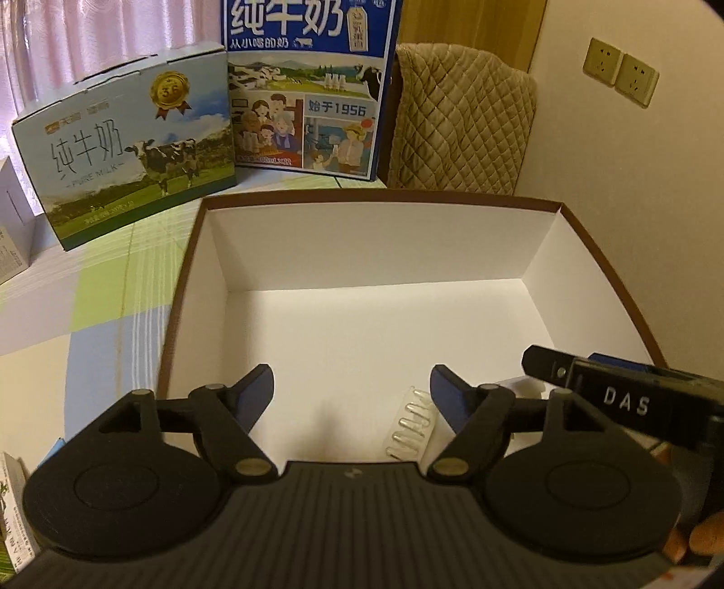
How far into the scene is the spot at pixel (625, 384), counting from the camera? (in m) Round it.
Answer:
The camera is 0.10m from the spot at pixel (625, 384).
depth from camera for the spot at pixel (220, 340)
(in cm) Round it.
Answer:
Depth: 28cm.
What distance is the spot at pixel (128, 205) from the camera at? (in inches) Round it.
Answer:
The spot at pixel (128, 205) sits about 14in away.
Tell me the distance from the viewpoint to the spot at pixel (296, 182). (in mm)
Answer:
I'd estimate 470mm.
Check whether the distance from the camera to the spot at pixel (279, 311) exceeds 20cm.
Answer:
Yes
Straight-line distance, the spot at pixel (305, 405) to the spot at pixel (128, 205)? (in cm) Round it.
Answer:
Somewhere around 34cm.
